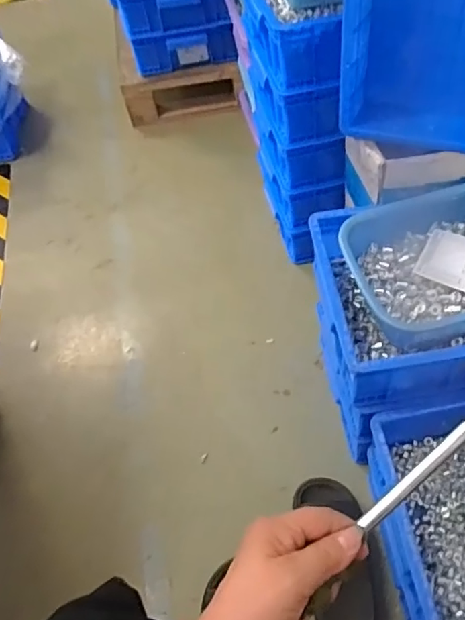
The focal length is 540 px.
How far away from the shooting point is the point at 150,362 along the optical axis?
111.8cm

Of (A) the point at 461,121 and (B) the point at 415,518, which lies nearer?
(B) the point at 415,518

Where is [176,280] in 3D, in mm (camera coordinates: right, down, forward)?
(-118, -62, 1231)

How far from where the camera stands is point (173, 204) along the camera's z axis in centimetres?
141.8

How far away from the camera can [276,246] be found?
1261 mm

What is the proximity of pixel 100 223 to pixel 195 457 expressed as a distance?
2.134 feet

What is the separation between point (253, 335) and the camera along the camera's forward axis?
1.118 metres

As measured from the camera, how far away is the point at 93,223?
1.357 m

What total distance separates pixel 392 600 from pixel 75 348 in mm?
776

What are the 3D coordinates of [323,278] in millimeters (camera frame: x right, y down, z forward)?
(138, -45, 784)

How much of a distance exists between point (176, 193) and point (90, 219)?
22.9 centimetres

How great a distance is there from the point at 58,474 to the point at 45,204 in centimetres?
70.5

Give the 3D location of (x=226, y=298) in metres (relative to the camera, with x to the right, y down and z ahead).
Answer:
(-0.007, -0.023, 1.192)

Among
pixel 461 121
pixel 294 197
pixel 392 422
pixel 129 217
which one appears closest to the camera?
pixel 392 422

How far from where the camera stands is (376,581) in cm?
75.7

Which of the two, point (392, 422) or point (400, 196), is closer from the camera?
point (392, 422)

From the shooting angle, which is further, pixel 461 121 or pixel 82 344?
pixel 82 344

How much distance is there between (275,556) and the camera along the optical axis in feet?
1.127

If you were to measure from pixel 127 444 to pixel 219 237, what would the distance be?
0.549m

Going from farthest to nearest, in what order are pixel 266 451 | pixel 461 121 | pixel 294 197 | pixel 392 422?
1. pixel 294 197
2. pixel 266 451
3. pixel 461 121
4. pixel 392 422

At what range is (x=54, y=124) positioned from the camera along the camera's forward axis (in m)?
1.594

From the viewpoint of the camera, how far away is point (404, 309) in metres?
0.757

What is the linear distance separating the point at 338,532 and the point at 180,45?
1.441 m
